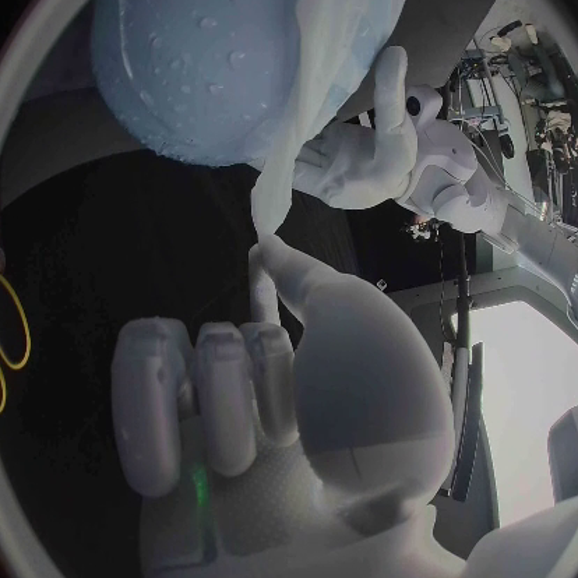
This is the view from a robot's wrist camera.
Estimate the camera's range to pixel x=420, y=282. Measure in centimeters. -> 226.2 cm
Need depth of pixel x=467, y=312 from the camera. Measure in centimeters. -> 43.5 cm
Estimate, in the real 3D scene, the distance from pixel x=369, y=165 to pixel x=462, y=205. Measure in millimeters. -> 142 mm
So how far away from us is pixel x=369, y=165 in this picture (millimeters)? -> 175 mm
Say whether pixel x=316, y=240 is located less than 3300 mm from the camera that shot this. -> Yes
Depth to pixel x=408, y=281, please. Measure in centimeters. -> 236.6 cm
